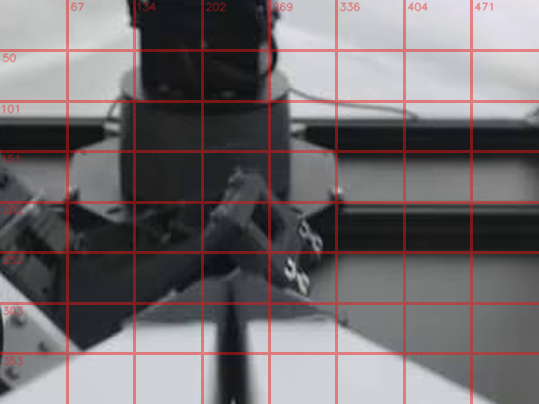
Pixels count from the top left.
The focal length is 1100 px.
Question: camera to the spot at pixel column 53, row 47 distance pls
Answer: 1087mm

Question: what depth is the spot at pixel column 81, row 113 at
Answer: 987mm

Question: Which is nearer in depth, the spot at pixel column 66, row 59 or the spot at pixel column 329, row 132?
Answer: the spot at pixel column 329, row 132

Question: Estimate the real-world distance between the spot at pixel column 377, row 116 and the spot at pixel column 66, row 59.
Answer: 324mm

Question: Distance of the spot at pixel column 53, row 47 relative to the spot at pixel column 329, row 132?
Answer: 330mm

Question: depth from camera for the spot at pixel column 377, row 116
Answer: 971mm

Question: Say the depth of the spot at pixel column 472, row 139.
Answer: 914mm

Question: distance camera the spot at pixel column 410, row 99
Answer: 996mm

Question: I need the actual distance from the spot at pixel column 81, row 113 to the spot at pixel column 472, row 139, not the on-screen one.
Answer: 343mm

